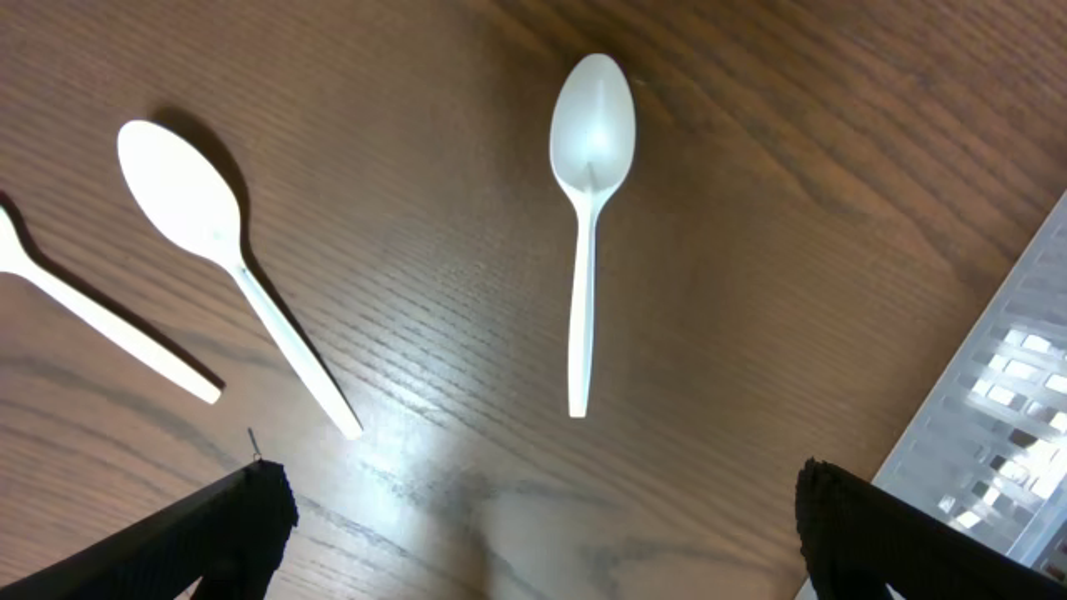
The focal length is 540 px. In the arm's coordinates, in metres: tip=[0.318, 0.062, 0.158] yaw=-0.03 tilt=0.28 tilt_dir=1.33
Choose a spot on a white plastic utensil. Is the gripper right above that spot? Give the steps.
White plastic utensil: at (594, 122)
Going straight down, the gripper lands at: (513, 307)
Offset right in the image: about 0.034 m
Offset up in the image: about 0.085 m
Image right, in the arm's axes = (cos(yaw), sin(yaw)) = (cos(-0.03), sin(-0.03)) = (1.000, -0.030)
Image up, in the arm's axes = (-sin(yaw), cos(yaw)) = (0.030, 1.000)
Move = offset right * image right + offset up * image up = 0.034 * (1.000, -0.030) + 0.085 * (0.030, 1.000) = (0.037, 0.084) m
Target = tip + move = (0.318, 0.062) + (0.037, 0.084) = (0.355, 0.146) m
Length of the move = sqrt(0.037^2 + 0.084^2) = 0.092 m
Lined up (within 0.02 m)? 0.092 >= 0.02, so no
